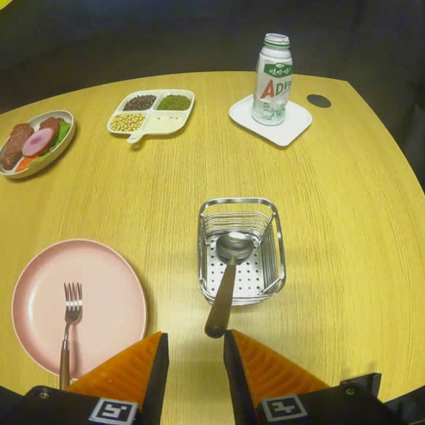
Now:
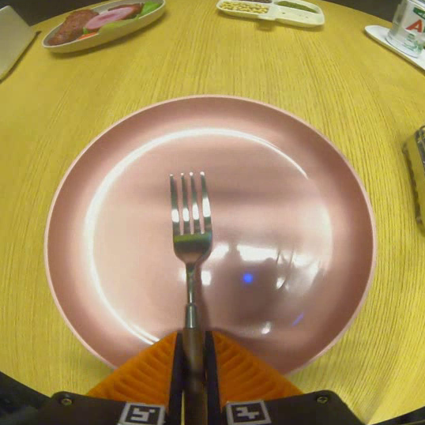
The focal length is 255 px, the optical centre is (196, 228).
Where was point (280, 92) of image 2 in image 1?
[126, 216]
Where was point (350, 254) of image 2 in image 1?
[143, 320]
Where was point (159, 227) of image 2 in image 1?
[60, 306]
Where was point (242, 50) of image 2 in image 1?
[113, 179]
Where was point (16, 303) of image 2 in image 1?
[1, 342]
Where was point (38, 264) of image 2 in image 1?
[11, 322]
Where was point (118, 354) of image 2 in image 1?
[45, 363]
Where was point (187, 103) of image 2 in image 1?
[65, 242]
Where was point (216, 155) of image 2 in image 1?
[82, 268]
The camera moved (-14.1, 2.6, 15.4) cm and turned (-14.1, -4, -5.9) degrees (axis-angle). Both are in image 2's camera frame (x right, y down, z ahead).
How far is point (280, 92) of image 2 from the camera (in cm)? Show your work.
Match in image 1: (126, 216)
Lens distortion: too large to triangulate
Depth ≈ 18.6 cm
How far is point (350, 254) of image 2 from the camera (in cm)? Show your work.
Match in image 1: (143, 320)
Lens distortion: too large to triangulate
Depth ≈ 13.4 cm
